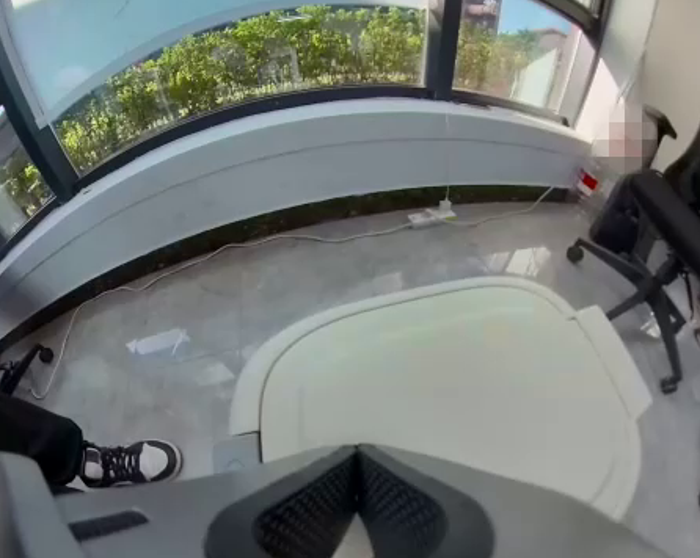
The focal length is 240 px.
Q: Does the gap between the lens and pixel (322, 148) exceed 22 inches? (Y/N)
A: Y.
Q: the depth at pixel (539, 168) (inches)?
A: 35 inches.
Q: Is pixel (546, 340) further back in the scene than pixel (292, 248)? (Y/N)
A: N.
